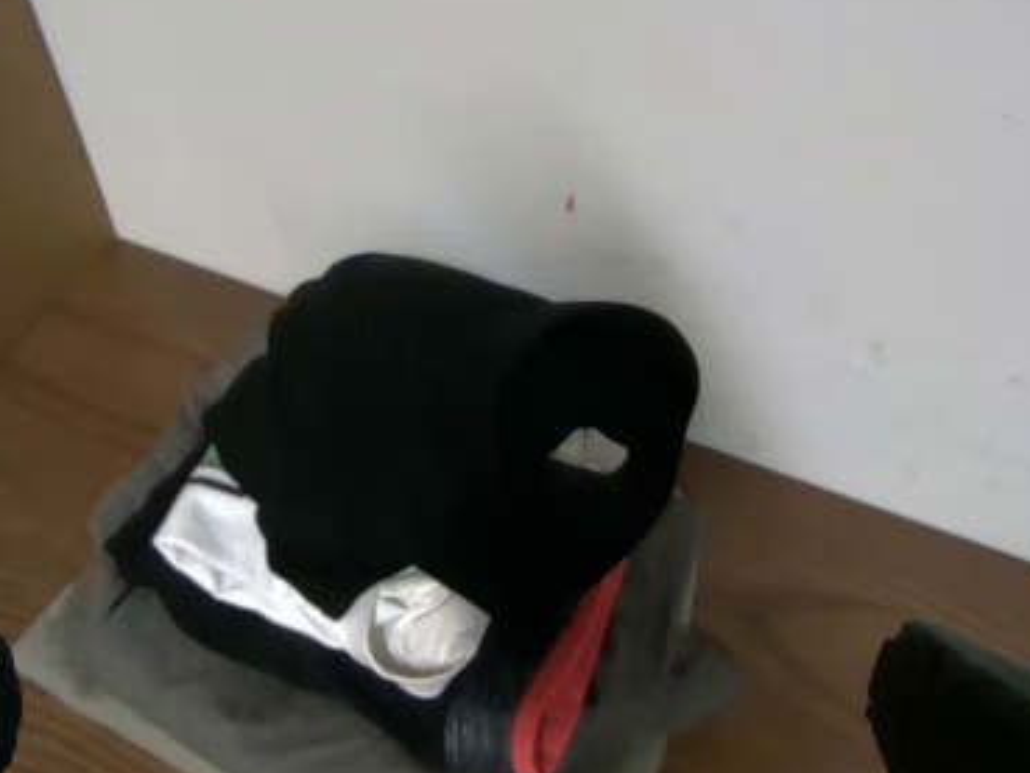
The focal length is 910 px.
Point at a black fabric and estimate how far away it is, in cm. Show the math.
Pixel: (408, 400)
Edges: (215, 404), (666, 499)
Apparent size = √((666 - 215)² + (499 - 404)²) = 461 px
Real size ≈ 22.2 cm
Distance from the camera = focal length · real size / apparent size = 910 · 22.2 / 461 = 43.8 cm
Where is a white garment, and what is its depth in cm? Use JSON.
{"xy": [408, 629], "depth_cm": 43.1}
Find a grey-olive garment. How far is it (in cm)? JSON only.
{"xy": [260, 738], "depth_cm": 43.2}
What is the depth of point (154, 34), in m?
0.53
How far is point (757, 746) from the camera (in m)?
0.49
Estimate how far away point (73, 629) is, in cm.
48.4
